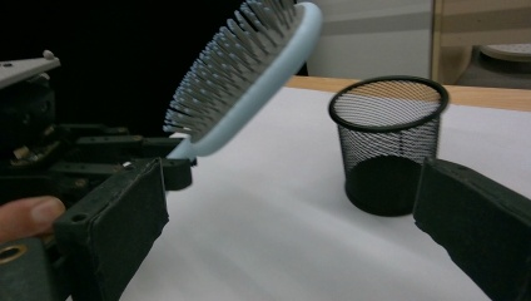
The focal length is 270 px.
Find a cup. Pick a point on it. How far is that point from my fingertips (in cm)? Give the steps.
Where the fingertips would meet: at (286, 166), depth ~ 11.2 cm
Cup: at (386, 109), depth ~ 25.1 cm
Forward = object depth - fingertip depth = 25.1 - 11.2 = 13.9 cm
Right of the fingertips ~ 10.3 cm
Down from the fingertips ~ -4.4 cm
Total distance = sqrt(forward**2 + right**2 + down**2) = sqrt(13.9**2 + 10.3**2 + (-4.4)**2) = 17.9 cm
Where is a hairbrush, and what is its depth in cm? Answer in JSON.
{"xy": [257, 52], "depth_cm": 15.0}
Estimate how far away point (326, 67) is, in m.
1.66
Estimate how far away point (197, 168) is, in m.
0.40
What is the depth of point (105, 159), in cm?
21.6
